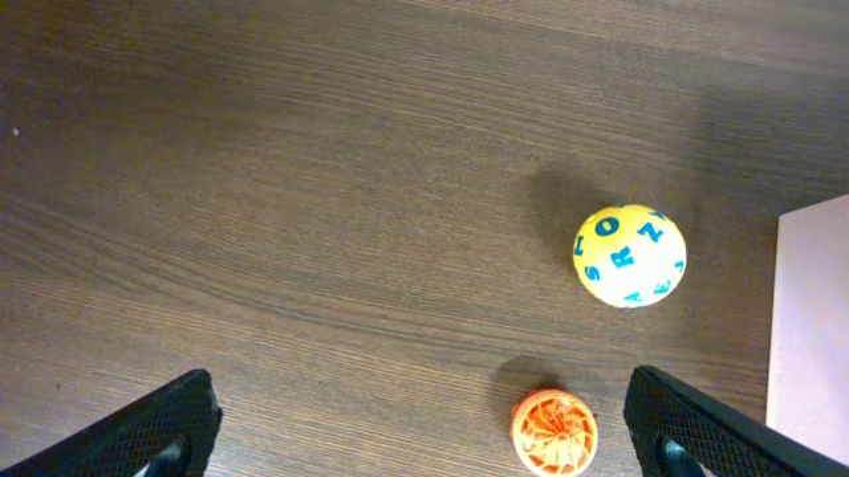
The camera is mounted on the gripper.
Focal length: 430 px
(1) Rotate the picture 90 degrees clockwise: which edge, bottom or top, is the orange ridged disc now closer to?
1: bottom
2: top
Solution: 1
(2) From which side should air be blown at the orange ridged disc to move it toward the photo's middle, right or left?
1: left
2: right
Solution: 2
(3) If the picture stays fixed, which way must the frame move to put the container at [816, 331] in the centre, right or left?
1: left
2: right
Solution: 2
